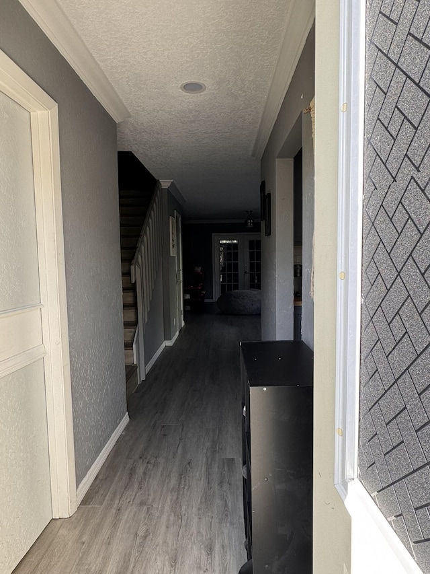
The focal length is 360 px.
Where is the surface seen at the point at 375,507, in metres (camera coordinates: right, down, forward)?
(0.21, 0.28, 0.46)

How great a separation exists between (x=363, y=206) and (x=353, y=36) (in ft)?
0.78

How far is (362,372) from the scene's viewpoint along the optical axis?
52 centimetres

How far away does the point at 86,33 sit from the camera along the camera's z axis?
1778mm

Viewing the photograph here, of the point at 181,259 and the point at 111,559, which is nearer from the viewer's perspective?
the point at 111,559

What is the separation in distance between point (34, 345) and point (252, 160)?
10.6 ft

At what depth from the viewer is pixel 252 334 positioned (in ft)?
20.9

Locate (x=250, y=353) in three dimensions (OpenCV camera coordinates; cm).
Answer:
(16, 29, 159)

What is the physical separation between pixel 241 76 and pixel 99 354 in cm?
199

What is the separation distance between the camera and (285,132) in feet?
7.60

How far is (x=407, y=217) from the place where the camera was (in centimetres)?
41

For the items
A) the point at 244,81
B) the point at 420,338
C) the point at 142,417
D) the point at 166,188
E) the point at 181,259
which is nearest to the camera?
the point at 420,338

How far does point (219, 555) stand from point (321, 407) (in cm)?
139

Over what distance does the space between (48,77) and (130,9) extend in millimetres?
488

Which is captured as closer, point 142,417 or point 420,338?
point 420,338

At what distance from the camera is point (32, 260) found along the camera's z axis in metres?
1.71

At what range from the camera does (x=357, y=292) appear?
520mm

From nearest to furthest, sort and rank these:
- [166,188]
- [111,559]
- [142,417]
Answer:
[111,559] → [142,417] → [166,188]

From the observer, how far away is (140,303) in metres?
4.08

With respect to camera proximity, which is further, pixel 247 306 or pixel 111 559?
pixel 247 306

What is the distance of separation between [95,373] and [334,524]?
1.93 meters

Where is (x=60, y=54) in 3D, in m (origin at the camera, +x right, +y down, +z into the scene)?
(-0.78, -1.16, 1.80)

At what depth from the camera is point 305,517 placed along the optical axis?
4.17ft
